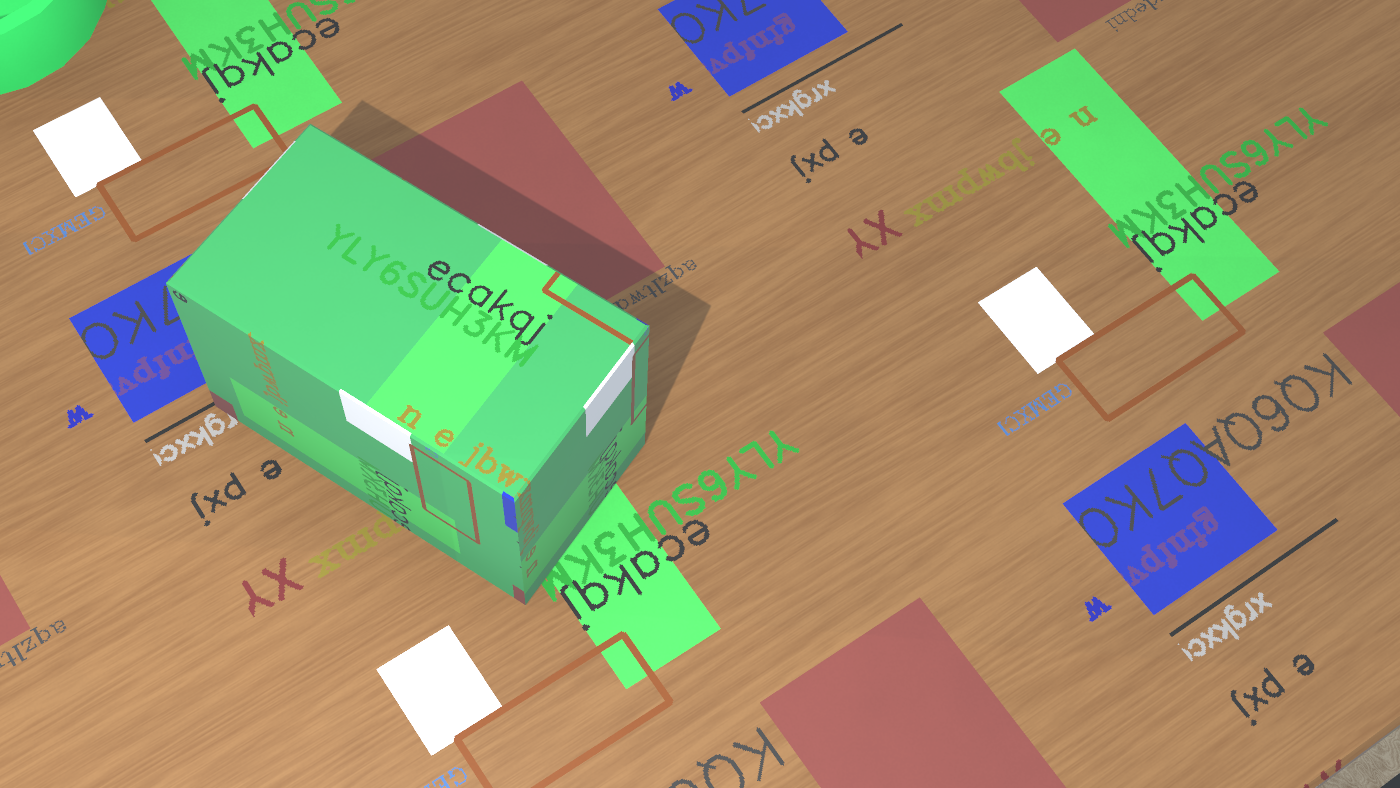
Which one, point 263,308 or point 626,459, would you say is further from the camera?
point 626,459

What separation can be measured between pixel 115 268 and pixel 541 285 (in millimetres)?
170

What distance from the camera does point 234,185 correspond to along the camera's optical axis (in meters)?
0.655

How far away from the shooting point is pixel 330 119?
668 millimetres

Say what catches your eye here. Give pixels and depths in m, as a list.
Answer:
- box (417, 359): 0.539 m

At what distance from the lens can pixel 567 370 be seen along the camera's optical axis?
0.540 m

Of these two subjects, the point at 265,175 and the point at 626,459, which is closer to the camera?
the point at 265,175

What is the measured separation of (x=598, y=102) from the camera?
675 mm

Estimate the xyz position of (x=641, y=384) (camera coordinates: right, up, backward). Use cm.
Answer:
(-1.7, 0.3, -57.5)

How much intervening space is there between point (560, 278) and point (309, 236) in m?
0.072

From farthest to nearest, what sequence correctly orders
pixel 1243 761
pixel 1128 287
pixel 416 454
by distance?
pixel 1128 287
pixel 1243 761
pixel 416 454

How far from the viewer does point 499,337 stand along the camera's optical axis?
0.544m

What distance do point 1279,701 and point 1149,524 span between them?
6.6 cm

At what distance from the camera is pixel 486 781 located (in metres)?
0.569

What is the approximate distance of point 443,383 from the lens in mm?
537

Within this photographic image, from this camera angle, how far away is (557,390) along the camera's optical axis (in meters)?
0.537

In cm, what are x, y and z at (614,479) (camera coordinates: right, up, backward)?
(-2.6, -2.6, -60.7)

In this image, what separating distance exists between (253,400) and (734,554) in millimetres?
152
